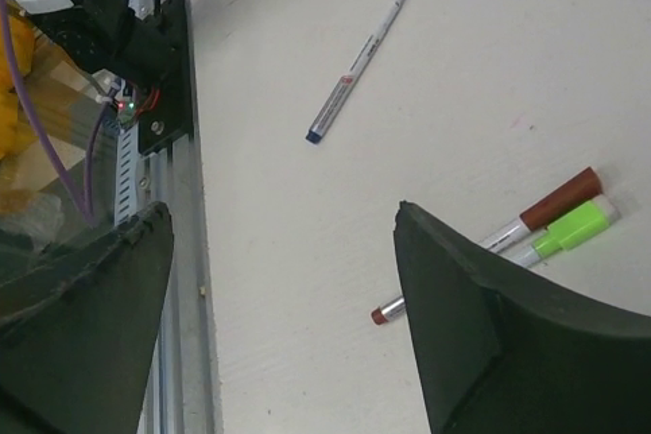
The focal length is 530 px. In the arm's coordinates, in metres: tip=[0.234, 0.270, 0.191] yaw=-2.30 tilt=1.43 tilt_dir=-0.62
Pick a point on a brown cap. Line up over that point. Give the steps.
Brown cap: at (562, 200)
Where the gripper would land: (489, 316)
Error right in the image ≈ 0.049 m
Error up in the image ≈ 0.048 m
Image right, in the arm's axes = (cos(yaw), sin(yaw)) = (cos(-2.30), sin(-2.30)) = (-0.666, -0.746)
Image up, in the arm's axes = (-sin(yaw), cos(yaw)) = (0.746, -0.666)
Move = error right * image right + error up * image up = 0.049 * (-0.666, -0.746) + 0.048 * (0.746, -0.666) = (0.003, -0.069) m
New position = tip + move = (0.234, 0.270) + (0.003, -0.069) = (0.237, 0.201) m
Length of the move = sqrt(0.003^2 + (-0.069)^2) = 0.069 m
Already lined up (within 0.02 m)? 0.069 >= 0.02, so no
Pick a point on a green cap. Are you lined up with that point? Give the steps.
Green cap: at (577, 225)
Where the gripper would land: (489, 316)
Error right in the image ≈ 0.053 m
Error up in the image ≈ 0.034 m
Image right, in the arm's axes = (cos(yaw), sin(yaw)) = (cos(-2.30), sin(-2.30)) = (-0.666, -0.746)
Image up, in the arm's axes = (-sin(yaw), cos(yaw)) = (0.746, -0.666)
Move = error right * image right + error up * image up = 0.053 * (-0.666, -0.746) + 0.034 * (0.746, -0.666) = (-0.010, -0.062) m
New position = tip + move = (0.234, 0.270) + (-0.010, -0.062) = (0.224, 0.208) m
Length of the move = sqrt((-0.010)^2 + (-0.062)^2) = 0.063 m
Lined up (within 0.02 m)? 0.063 >= 0.02, so no
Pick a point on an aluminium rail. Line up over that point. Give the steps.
Aluminium rail: at (188, 241)
Where the gripper would land: (489, 316)
Error right in the image ≈ -0.236 m
Error up in the image ≈ 0.090 m
Image right, in the arm's axes = (cos(yaw), sin(yaw)) = (cos(-2.30), sin(-2.30)) = (-0.666, -0.746)
Image up, in the arm's axes = (-sin(yaw), cos(yaw)) = (0.746, -0.666)
Move = error right * image right + error up * image up = -0.236 * (-0.666, -0.746) + 0.090 * (0.746, -0.666) = (0.224, 0.116) m
New position = tip + move = (0.234, 0.270) + (0.224, 0.116) = (0.458, 0.386) m
Length of the move = sqrt(0.224^2 + 0.116^2) = 0.252 m
Already lined up (within 0.02 m)? 0.252 >= 0.02, so no
